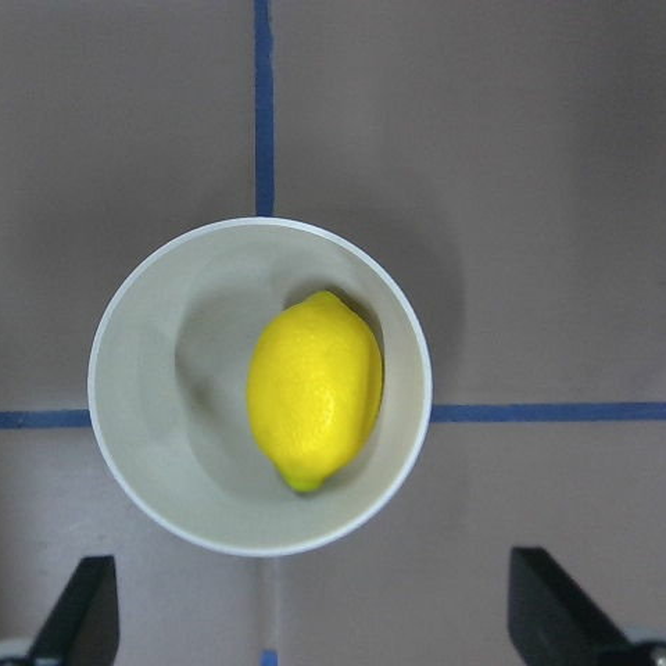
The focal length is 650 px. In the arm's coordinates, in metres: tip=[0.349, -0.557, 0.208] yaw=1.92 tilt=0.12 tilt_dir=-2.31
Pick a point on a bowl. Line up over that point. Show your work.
Bowl: at (182, 325)
Where the gripper would land: (304, 455)
Gap right in the image ≈ -0.063 m
Gap up in the image ≈ 0.061 m
Image right, in the arm's axes = (cos(yaw), sin(yaw)) = (cos(1.92), sin(1.92)) = (-0.342, 0.940)
Image up, in the arm's axes = (-sin(yaw), cos(yaw)) = (-0.940, -0.342)
Move = gap right × image right + gap up × image up = -0.063 × (-0.342, 0.940) + 0.061 × (-0.940, -0.342) = (-0.036, -0.080) m
Target = tip + move = (0.349, -0.557) + (-0.036, -0.080) = (0.313, -0.637) m
Distance to move = √((-0.036)² + (-0.080)²) = 0.088 m
Lined up before moving (within 0.02 m)? 0.088 ≥ 0.02, so no
